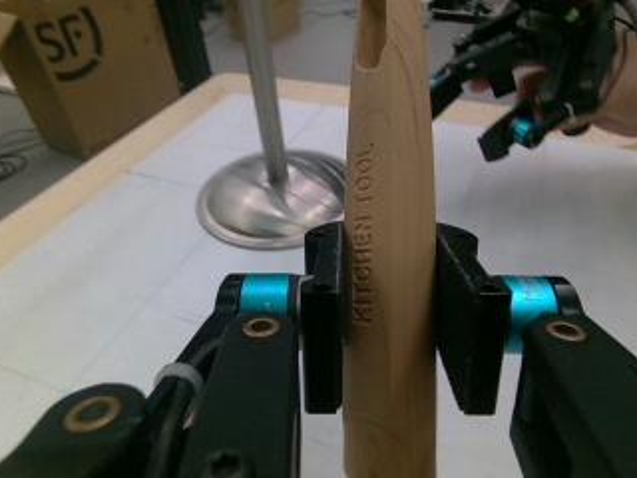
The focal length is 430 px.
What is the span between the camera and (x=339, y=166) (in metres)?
0.41

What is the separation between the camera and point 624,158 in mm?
403

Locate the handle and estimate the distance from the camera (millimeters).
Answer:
(391,239), 83 millimeters

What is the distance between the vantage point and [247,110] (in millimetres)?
523

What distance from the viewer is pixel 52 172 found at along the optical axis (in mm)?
1628

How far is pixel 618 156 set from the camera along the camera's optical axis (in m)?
0.41

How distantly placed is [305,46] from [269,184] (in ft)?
7.69

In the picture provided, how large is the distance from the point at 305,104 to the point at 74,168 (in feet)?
4.70

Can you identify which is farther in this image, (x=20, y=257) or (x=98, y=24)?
(x=98, y=24)

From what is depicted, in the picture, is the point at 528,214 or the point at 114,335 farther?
the point at 528,214

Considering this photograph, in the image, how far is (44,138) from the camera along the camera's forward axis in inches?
67.62

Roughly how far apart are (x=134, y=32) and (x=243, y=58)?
79.1cm

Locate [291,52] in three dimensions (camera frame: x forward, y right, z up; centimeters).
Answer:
(241.3, -14.7, 103.6)

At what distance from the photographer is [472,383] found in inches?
2.88

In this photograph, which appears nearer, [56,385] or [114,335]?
[56,385]

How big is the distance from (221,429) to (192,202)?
1.177 ft

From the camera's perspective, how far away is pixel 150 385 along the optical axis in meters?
0.26

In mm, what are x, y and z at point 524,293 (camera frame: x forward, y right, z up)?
(73, 36, -10)
